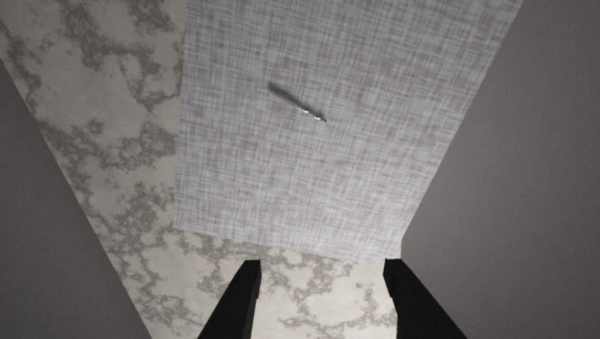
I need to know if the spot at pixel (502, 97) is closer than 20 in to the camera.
nope

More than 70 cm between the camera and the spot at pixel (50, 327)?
yep

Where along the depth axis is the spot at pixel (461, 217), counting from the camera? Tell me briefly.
In camera coordinates, the spot at pixel (461, 217) has a depth of 131 cm.

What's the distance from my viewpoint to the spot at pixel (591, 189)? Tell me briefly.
The spot at pixel (591, 189) has a depth from the camera of 126 cm.

